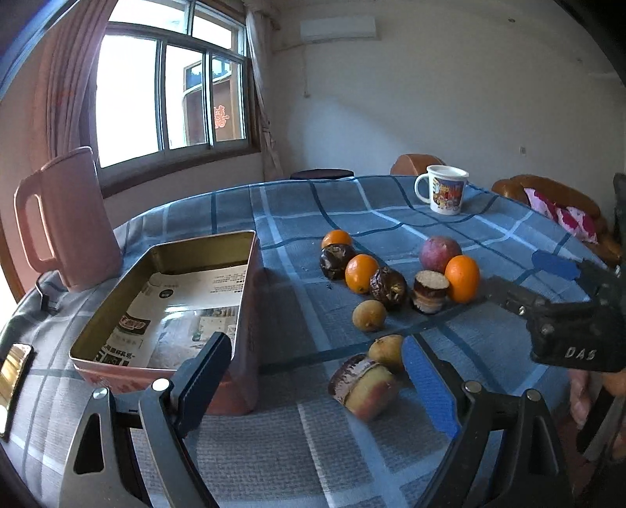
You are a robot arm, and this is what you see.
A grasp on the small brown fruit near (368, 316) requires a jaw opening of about 2.6 centimetres.
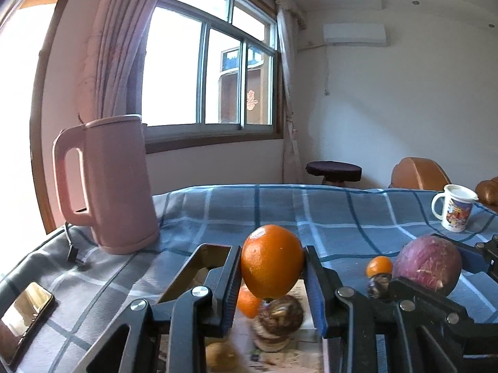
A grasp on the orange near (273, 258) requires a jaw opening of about 3.2 centimetres.
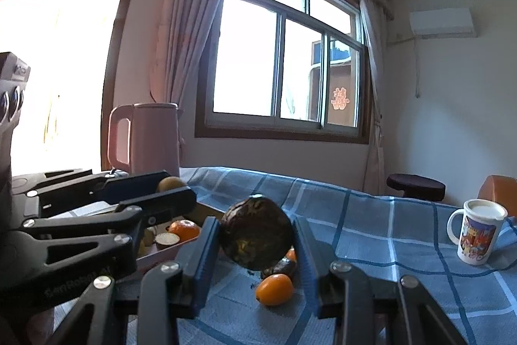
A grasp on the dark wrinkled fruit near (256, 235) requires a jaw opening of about 3.5 centimetres.
